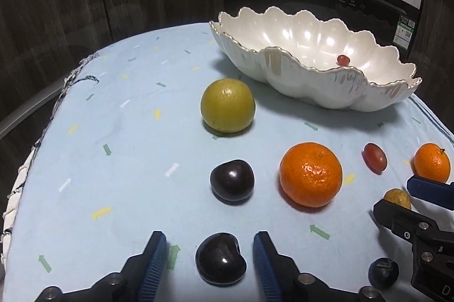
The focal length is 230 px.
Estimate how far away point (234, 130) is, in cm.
18.8
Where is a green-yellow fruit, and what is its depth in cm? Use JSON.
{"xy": [227, 104], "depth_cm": 17.3}
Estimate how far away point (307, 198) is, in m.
0.131
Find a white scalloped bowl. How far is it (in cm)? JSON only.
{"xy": [377, 78], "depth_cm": 24.1}
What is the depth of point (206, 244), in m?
0.116
